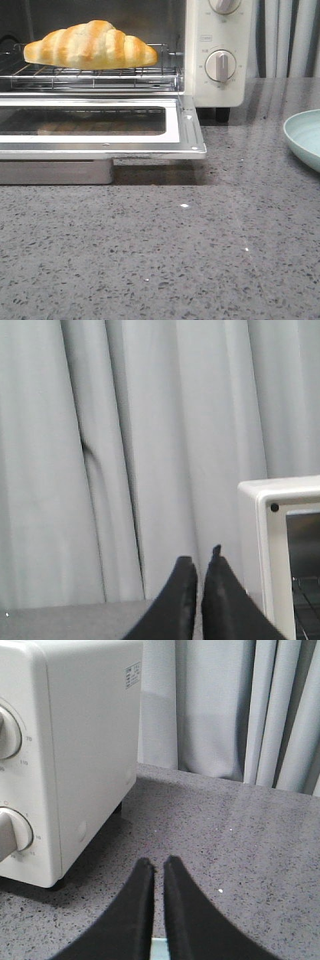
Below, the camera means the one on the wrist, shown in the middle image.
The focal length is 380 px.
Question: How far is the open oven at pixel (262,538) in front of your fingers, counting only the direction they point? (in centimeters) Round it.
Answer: 20 centimeters

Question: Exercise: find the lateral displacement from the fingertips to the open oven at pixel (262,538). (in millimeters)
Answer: 59 millimeters right

